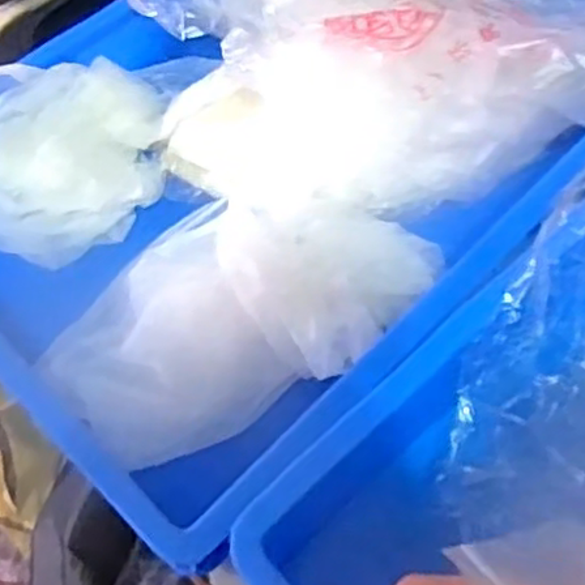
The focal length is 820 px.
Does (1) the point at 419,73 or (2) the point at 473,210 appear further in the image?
(2) the point at 473,210

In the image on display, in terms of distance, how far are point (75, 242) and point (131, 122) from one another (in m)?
0.12

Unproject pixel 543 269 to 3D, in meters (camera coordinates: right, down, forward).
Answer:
(0.167, -0.017, 0.564)

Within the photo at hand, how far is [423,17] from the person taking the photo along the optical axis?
0.60 m

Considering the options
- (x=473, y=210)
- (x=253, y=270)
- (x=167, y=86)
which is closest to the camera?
(x=253, y=270)

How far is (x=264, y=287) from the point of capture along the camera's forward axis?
55.4 cm

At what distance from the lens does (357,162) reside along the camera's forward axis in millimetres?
687

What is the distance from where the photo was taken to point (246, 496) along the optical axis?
0.51 m

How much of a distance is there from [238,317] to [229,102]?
0.23 m

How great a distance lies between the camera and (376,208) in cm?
68.1

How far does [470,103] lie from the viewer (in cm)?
62.0

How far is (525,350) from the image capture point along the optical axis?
1.852ft

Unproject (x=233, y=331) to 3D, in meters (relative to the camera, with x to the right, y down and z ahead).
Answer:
(-0.041, 0.025, 0.564)

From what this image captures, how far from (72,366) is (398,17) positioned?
0.35m

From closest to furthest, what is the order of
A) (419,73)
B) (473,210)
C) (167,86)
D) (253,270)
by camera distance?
(253,270)
(419,73)
(473,210)
(167,86)

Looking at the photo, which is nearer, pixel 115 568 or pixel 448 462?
pixel 448 462

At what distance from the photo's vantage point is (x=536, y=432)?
554mm

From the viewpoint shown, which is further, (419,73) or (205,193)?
(205,193)

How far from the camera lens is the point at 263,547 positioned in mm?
484

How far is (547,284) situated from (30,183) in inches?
15.66

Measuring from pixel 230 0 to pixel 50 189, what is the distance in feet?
0.71

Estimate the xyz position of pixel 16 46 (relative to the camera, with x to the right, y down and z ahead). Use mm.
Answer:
(-261, -232, 743)

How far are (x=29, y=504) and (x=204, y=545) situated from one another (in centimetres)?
37.2
